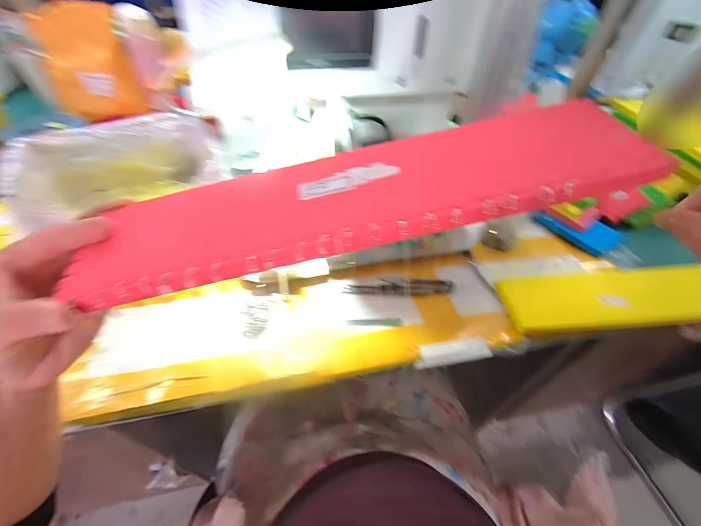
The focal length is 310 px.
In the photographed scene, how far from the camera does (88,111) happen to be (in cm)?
83.0

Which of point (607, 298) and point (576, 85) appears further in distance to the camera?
point (576, 85)

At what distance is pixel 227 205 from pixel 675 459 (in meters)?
1.44

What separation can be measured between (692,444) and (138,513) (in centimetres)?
154.9

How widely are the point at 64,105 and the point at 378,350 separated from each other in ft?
3.39

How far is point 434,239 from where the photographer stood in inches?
18.46

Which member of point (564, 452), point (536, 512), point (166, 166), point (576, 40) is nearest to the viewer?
point (536, 512)

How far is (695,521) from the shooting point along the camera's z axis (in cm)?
94.0

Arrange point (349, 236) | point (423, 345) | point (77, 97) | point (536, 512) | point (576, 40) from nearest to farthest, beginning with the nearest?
point (349, 236)
point (423, 345)
point (536, 512)
point (576, 40)
point (77, 97)

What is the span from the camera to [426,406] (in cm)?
54.4

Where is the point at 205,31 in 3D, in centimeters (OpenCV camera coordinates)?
(-15.6, -25.0, 33.7)

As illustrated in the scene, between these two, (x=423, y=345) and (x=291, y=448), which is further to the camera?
(x=291, y=448)

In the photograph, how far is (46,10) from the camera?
0.70 metres

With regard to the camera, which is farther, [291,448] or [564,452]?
[564,452]

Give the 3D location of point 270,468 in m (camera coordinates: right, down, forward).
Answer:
(-0.109, 0.282, 0.428)

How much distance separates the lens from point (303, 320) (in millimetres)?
398

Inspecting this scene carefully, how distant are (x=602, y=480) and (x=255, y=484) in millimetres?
446

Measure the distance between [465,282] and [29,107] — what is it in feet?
4.48

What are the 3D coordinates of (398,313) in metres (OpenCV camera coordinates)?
(0.062, 0.065, 0.405)

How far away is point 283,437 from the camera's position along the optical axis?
0.46 m

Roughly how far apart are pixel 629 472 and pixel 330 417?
3.201 feet

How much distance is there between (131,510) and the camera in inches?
33.72

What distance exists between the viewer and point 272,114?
429 millimetres
